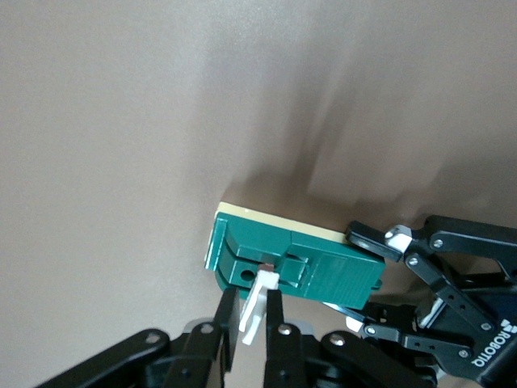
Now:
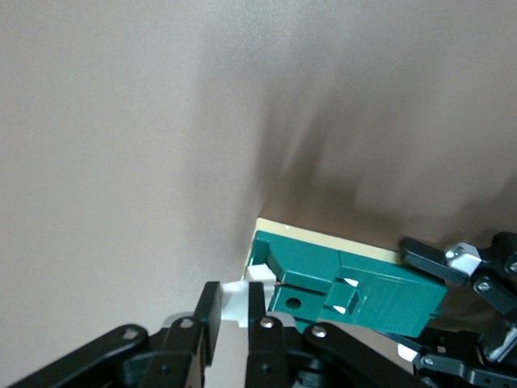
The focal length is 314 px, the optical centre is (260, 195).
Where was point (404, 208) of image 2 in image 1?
[351, 194]
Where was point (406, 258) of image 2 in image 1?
[351, 238]
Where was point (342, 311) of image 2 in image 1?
[295, 285]
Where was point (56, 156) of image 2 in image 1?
[32, 142]
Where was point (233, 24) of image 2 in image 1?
[196, 26]
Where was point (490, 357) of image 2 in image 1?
[421, 324]
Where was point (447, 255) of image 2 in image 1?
[386, 235]
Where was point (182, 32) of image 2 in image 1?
[150, 31]
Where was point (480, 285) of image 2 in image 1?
[410, 260]
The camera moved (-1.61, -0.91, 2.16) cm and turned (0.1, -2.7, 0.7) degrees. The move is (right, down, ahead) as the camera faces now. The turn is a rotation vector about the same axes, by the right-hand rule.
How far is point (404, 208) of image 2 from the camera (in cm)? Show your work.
Same point in image 1: (351, 194)
Lens distortion: small
Corrected for the turn = (351, 194) rotated by (-0.1, 2.7, -0.7) degrees = (367, 193)
Parallax in x = 367 - 404 = -37 px
Pixels from centre = 367 - 260 = 107 px
Depth = (focal length * move right - pixels from centre * move ahead) / parallax = (314 * (-1.61) - 107 * 2.16) / (-37) = (-505.54 - 231.12) / (-37) = -736.66 / (-37) = 19.9 cm
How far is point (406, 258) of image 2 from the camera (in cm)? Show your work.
Same point in image 1: (351, 238)
Lens distortion: small
Corrected for the turn = (351, 238) rotated by (-0.1, 2.7, -0.7) degrees = (368, 238)
Parallax in x = 368 - 406 = -38 px
Pixels from centre = 368 - 260 = 108 px
Depth = (focal length * move right - pixels from centre * move ahead) / parallax = (314 * (-1.61) - 108 * 2.16) / (-38) = (-505.54 - 233.28) / (-38) = -738.82 / (-38) = 19.4 cm
